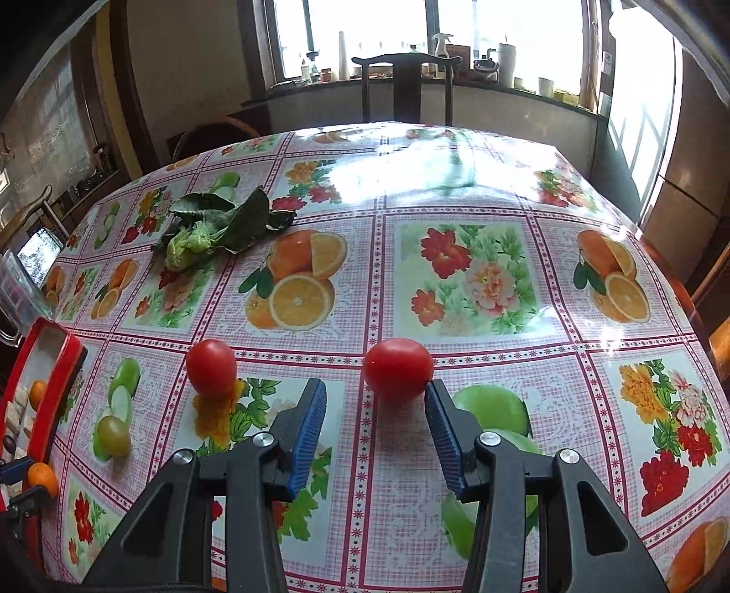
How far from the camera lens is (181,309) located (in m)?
0.189

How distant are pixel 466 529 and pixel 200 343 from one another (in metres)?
0.162

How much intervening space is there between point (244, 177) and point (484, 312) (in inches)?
11.58

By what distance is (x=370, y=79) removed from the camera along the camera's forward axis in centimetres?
92.6

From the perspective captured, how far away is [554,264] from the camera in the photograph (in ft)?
0.562

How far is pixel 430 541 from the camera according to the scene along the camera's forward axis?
8.9cm

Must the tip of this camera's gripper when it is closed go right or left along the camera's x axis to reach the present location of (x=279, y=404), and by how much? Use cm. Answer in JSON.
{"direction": "left", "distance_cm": 5.1}

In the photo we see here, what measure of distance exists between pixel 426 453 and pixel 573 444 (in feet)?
0.241

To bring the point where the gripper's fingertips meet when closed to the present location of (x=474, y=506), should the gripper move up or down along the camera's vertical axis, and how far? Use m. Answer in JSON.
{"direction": "down", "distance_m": 0.047}

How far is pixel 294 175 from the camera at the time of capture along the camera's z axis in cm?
26.9

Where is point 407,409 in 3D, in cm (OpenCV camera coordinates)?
(1.7, 4.8, 13.3)

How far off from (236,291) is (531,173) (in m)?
0.305

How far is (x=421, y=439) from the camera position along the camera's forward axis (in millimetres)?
123

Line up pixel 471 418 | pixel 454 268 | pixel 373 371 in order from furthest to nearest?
pixel 454 268 → pixel 373 371 → pixel 471 418

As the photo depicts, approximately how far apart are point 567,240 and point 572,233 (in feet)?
0.041

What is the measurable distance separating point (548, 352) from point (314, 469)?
0.138m

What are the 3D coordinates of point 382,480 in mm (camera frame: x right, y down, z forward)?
(5, 76, 112)

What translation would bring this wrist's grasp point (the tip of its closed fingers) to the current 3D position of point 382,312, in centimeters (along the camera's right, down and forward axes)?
(0.5, -3.7, 4.2)

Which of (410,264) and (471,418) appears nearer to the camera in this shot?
(471,418)

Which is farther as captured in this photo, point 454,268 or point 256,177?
point 256,177

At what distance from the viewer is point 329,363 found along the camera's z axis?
15.4 cm

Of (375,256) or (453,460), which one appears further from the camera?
(375,256)

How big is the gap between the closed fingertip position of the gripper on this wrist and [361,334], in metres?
0.043

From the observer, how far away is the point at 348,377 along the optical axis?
14.8 centimetres

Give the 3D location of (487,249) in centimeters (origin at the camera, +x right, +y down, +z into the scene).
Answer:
(8.2, -4.6, 18.5)

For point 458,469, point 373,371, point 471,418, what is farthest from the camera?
point 373,371

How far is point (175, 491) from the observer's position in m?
0.049
